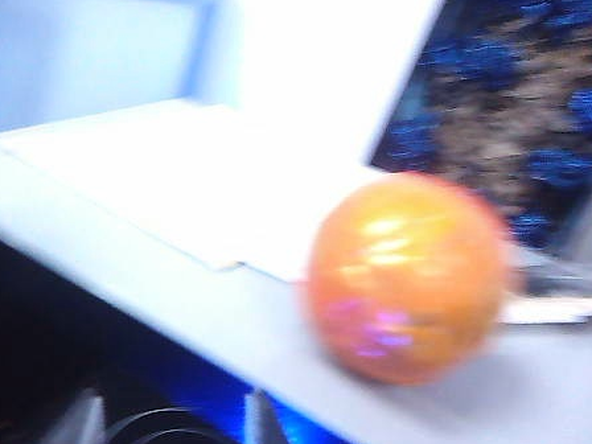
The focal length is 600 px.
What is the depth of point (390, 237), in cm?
20.0
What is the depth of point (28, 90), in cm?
59.2
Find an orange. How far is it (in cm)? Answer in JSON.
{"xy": [407, 274], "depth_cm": 19.4}
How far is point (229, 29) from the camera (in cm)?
84.0
